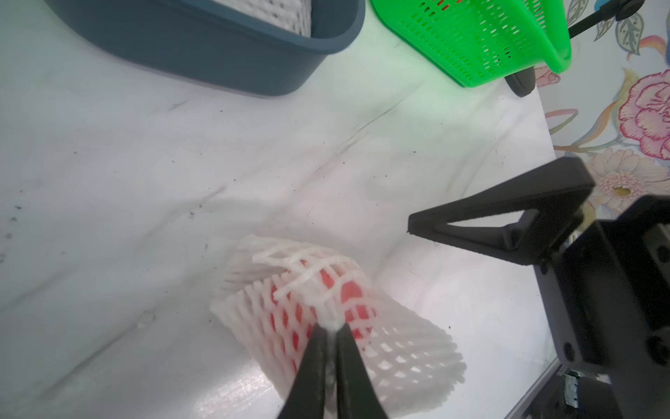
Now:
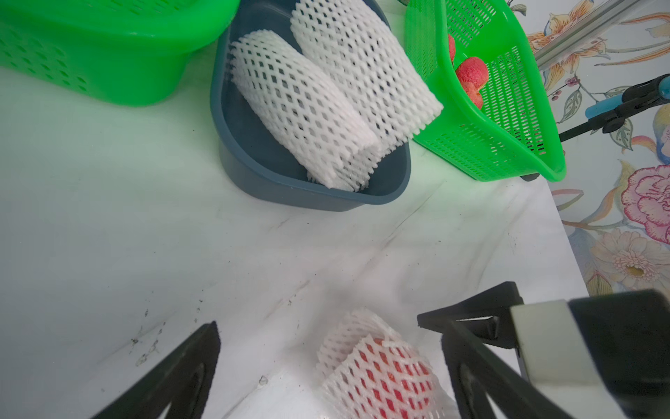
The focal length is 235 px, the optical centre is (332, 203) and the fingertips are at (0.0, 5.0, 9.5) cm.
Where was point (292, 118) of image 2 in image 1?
out of view
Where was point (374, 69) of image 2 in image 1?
out of view
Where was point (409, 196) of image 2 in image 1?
[377, 94]
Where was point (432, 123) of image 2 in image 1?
out of view
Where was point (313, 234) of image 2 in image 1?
[230, 125]
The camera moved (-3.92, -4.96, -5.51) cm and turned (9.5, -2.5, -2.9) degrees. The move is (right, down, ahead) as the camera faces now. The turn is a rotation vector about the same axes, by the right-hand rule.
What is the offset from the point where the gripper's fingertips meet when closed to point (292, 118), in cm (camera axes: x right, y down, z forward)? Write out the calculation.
Match in image 1: out of view, so can't triangulate
Depth ≈ 15.9 cm
Right of the camera ≈ -2.7 cm
Down from the camera ≈ -5.4 cm
Offset = (right, down, depth) − fingertips = (-2.7, -5.4, 15.9) − (0.0, 5.0, 9.5) = (-2.7, -10.4, 6.4) cm
Between the fingers? no
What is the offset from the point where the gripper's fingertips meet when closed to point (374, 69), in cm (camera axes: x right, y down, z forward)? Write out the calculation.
Match in image 1: out of view, so can't triangulate
Depth ≈ 17.8 cm
Right of the camera ≈ 3.2 cm
Down from the camera ≈ -9.5 cm
Offset = (right, down, depth) − fingertips = (3.2, -9.5, 17.8) − (0.0, 5.0, 9.5) = (3.2, -14.5, 8.3) cm
Between the fingers? no
